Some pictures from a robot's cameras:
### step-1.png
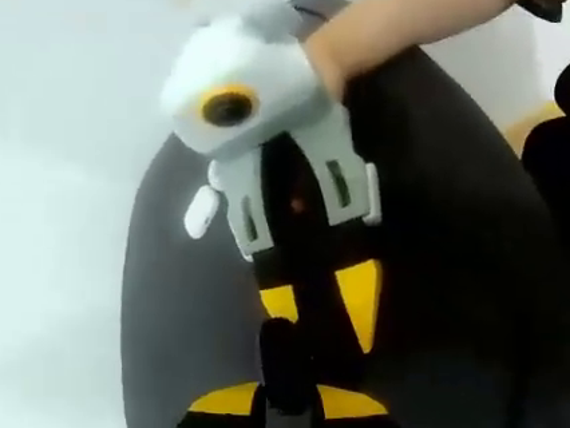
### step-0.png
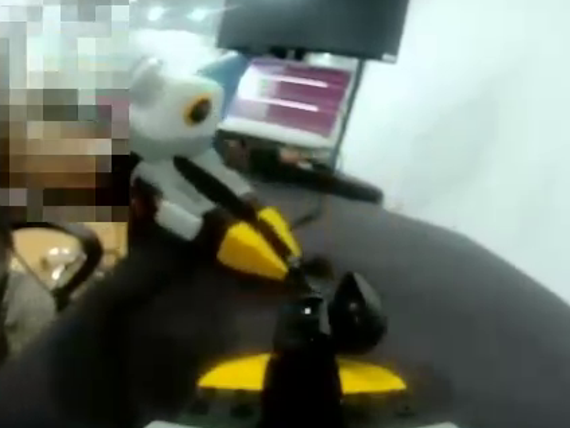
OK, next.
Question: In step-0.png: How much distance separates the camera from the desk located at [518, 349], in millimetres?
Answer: 164

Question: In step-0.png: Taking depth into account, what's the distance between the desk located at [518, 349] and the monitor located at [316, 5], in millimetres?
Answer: 907

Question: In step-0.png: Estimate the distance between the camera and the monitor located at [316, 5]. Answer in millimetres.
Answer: 678

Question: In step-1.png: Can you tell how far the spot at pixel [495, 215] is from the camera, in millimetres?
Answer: 115

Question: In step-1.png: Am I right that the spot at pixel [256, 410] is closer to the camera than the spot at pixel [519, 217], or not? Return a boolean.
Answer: True

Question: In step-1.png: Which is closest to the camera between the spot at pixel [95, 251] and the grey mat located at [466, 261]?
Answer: grey mat located at [466, 261]

